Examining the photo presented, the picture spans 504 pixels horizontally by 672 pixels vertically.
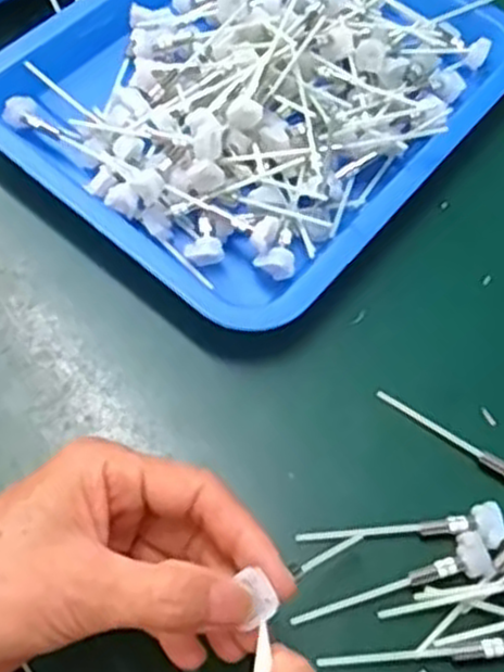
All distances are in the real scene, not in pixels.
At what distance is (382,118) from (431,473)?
19.2 cm

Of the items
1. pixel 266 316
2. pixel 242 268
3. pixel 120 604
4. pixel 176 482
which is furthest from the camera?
pixel 242 268

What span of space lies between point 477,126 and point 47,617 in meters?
0.339

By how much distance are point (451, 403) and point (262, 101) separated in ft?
0.600

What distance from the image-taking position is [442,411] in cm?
39.9

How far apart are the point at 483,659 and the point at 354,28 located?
13.00 inches

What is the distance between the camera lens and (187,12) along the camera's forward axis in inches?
18.65

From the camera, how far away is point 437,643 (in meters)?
0.353

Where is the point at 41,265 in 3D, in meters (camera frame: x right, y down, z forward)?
(-0.108, -0.037, 0.415)

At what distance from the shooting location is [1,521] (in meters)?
0.269

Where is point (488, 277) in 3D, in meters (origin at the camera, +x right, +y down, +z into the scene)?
(0.128, -0.032, 0.438)

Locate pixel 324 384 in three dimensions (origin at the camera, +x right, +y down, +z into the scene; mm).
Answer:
(35, 23, 403)

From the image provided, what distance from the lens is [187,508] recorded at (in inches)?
11.47

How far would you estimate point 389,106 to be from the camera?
443mm

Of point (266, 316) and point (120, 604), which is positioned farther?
point (266, 316)

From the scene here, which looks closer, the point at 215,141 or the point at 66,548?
the point at 66,548

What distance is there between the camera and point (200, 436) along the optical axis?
385 millimetres

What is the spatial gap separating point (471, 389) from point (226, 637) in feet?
0.590

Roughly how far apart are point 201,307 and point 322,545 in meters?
0.118

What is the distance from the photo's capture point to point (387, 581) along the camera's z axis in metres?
0.362

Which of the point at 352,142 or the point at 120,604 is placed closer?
the point at 120,604

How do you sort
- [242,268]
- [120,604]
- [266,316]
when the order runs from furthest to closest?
[242,268] → [266,316] → [120,604]

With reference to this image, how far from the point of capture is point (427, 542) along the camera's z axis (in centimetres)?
36.9
